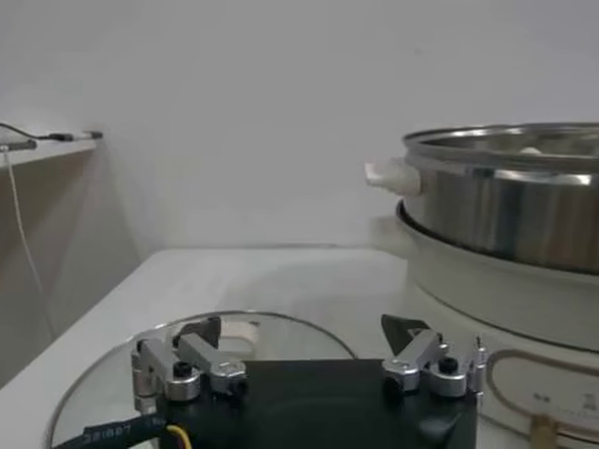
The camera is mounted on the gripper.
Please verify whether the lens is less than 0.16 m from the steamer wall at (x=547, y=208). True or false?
false
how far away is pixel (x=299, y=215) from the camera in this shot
Around 0.722 m.
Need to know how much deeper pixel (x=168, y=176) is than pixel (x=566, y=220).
Roughly 0.467 m.
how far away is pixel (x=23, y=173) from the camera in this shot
About 0.731 m.
